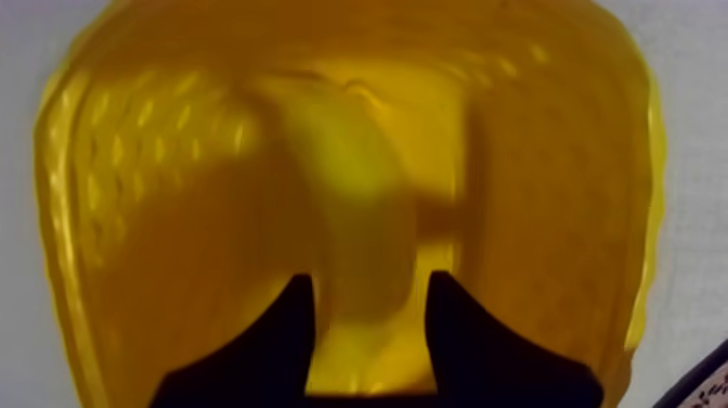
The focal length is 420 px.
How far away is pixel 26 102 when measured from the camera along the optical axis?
0.752ft

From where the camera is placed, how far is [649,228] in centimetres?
20.6

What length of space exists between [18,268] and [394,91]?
0.32m

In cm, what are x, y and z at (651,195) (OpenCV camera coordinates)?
(16.8, -0.7, 20.3)

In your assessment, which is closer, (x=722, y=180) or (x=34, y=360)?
(x=722, y=180)

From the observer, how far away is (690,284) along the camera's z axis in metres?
0.21

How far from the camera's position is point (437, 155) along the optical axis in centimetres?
19.3

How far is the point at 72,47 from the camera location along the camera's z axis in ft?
0.72

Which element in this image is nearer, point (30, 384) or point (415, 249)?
point (415, 249)

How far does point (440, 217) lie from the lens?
0.646 feet

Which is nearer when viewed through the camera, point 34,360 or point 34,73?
point 34,73

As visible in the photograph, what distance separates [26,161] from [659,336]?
45.7cm

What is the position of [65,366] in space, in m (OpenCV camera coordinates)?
(-0.241, 0.128, 0.257)

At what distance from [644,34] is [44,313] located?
46.2 centimetres

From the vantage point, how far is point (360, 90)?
19.1cm

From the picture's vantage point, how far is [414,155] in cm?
19.3

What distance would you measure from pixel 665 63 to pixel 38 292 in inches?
18.41

